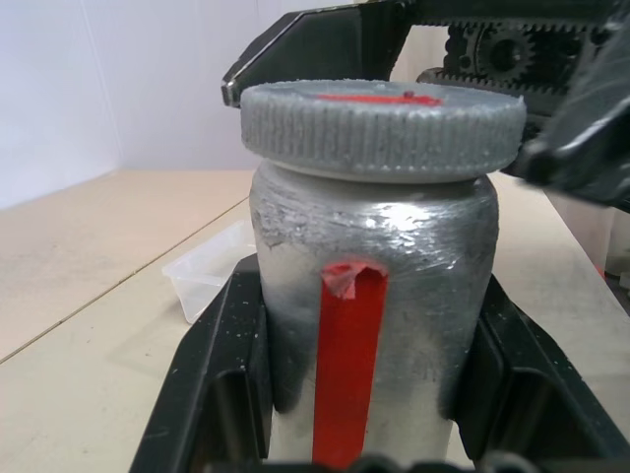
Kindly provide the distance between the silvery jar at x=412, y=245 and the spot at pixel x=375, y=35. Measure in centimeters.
approximately 7.6 centimeters

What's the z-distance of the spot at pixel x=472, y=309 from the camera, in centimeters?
approximately 6.3 centimeters

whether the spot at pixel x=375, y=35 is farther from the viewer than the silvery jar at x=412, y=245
yes

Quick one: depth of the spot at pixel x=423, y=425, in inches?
approximately 2.8 inches

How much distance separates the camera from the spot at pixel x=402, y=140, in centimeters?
approximately 5.1 centimeters

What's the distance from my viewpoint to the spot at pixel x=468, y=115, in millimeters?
approximately 52 millimeters

